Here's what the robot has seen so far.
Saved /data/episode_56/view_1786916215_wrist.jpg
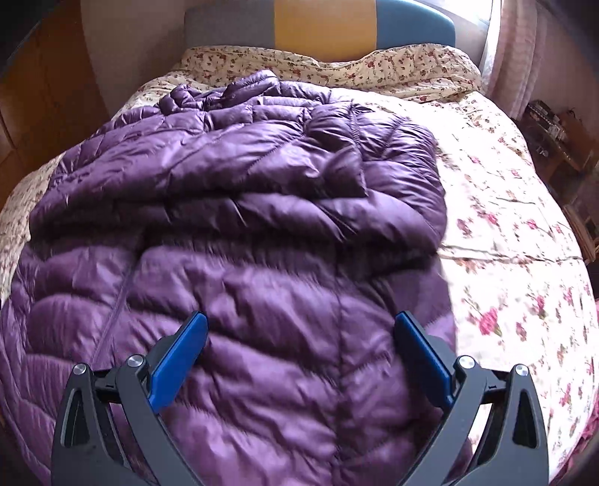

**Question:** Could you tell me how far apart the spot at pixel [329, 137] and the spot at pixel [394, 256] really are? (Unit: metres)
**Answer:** around 0.100 meters

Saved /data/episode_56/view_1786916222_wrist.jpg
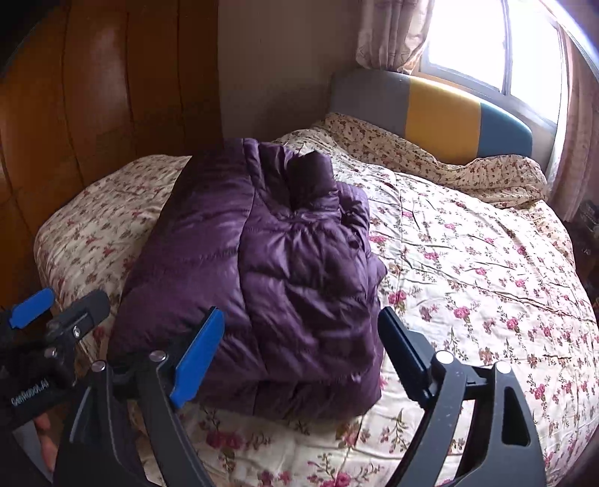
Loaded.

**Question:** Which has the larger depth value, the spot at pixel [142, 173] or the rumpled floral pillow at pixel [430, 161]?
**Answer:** the rumpled floral pillow at pixel [430, 161]

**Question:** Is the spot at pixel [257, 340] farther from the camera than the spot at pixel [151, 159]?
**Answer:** no

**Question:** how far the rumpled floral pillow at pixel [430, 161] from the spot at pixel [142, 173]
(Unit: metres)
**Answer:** around 1.101 meters

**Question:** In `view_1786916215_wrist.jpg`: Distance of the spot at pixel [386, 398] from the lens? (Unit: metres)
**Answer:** around 0.078 meters

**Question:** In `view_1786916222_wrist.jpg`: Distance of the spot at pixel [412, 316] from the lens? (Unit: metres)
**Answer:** around 0.235 meters

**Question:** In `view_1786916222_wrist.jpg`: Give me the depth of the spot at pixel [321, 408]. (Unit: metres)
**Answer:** around 0.138 meters

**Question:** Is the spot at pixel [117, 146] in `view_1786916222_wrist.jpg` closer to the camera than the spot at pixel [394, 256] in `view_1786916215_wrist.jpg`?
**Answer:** no

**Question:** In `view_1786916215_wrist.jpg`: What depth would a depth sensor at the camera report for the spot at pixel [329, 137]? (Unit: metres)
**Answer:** around 0.159 meters

